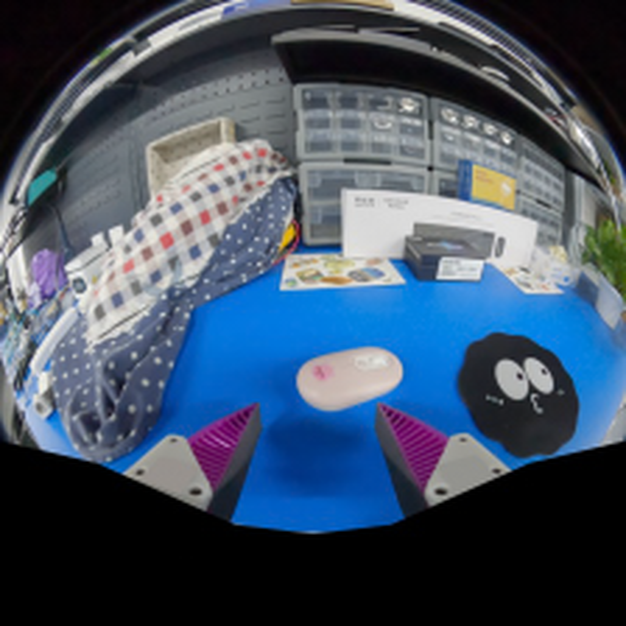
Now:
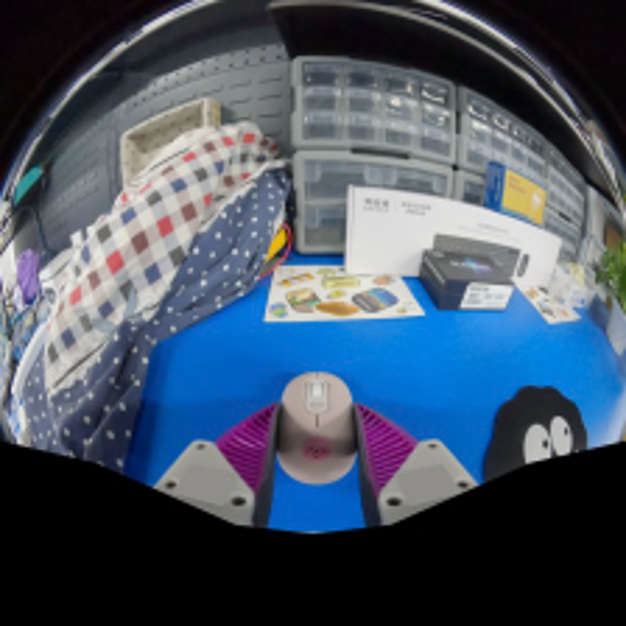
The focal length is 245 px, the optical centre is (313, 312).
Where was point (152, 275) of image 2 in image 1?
[194, 253]
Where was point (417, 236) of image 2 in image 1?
[399, 225]
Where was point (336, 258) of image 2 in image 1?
[336, 248]
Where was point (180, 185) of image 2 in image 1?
[214, 188]
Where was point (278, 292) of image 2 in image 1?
[289, 271]
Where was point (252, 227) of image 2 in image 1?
[270, 221]
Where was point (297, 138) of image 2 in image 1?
[301, 152]
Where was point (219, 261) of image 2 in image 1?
[244, 245]
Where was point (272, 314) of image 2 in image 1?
[285, 285]
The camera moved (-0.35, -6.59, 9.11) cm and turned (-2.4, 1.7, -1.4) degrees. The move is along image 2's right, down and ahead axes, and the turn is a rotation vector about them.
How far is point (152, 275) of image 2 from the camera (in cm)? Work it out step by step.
Same point in image 1: (194, 253)
Lens distortion: too large to triangulate
Depth by eye ≈ 23.4 cm
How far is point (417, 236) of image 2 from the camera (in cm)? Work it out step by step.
Same point in image 1: (399, 225)
Lens distortion: too large to triangulate
Depth by eye ≈ 35.0 cm
